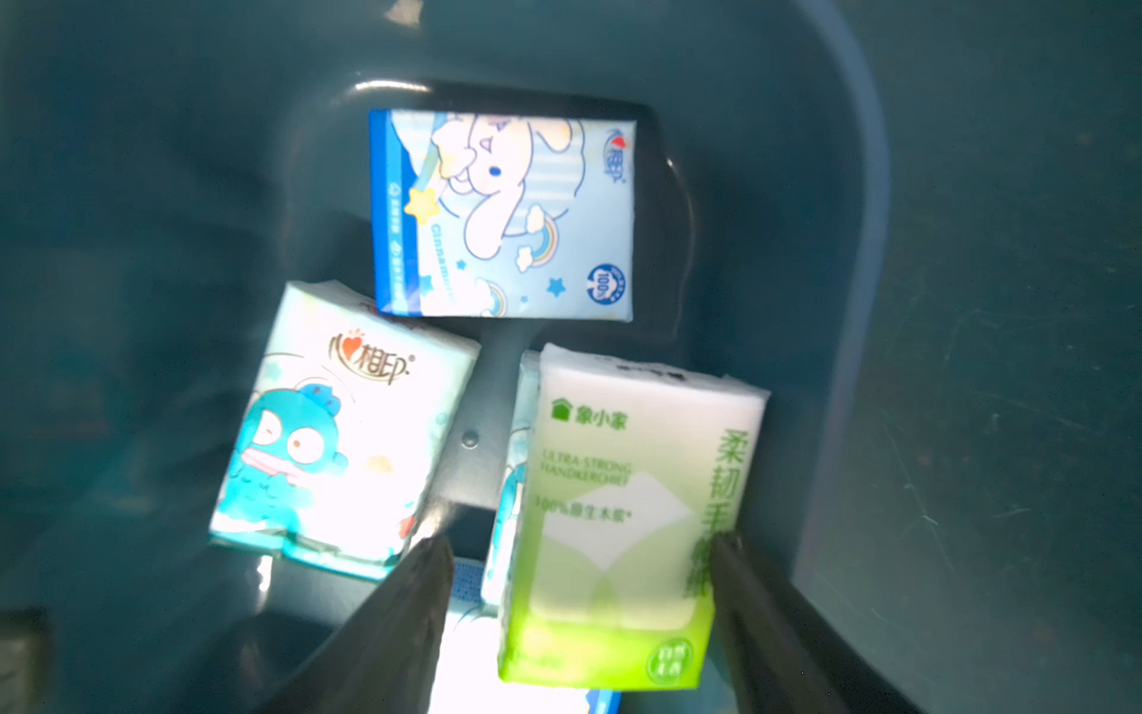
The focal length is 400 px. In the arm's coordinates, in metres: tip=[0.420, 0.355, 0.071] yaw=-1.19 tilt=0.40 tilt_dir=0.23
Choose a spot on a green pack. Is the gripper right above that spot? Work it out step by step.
Green pack: pixel (624, 493)
Where the gripper would land: (589, 579)
Error right in the picture ≈ 0.006 m
Error up in the picture ≈ 0.021 m
Picture right, in the arm's axes = (cos(yaw), sin(yaw)) = (cos(-1.19), sin(-1.19)) = (0.372, -0.928)
Picture up, in the arm's axes = (-sin(yaw), cos(yaw)) = (0.928, 0.372)
Move = error right × picture right + error up × picture up = 0.006 × (0.372, -0.928) + 0.021 × (0.928, 0.372) = (0.022, 0.002) m
New position = tip + move = (0.420, 0.355) + (0.022, 0.002) = (0.442, 0.357) m
Length of the move = √(0.022² + 0.002²) = 0.022 m
Lined up (within 0.02 m)? 0.022 ≥ 0.02, so no
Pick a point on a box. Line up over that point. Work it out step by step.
Box: pixel (853, 247)
Where the gripper would land: (589, 579)
Error right in the picture ≈ 0.053 m
Error up in the picture ≈ 0.071 m
Picture right, in the arm's axes = (cos(yaw), sin(yaw)) = (cos(-1.19), sin(-1.19)) = (0.372, -0.928)
Picture up, in the arm's axes = (-sin(yaw), cos(yaw)) = (0.928, 0.372)
Move = error right × picture right + error up × picture up = 0.053 × (0.372, -0.928) + 0.071 × (0.928, 0.372) = (0.086, -0.023) m
New position = tip + move = (0.420, 0.355) + (0.086, -0.023) = (0.506, 0.332) m
Length of the move = √(0.086² + (-0.023)²) = 0.089 m
Lined up already (within 0.02 m)? 0.089 ≥ 0.02, so no
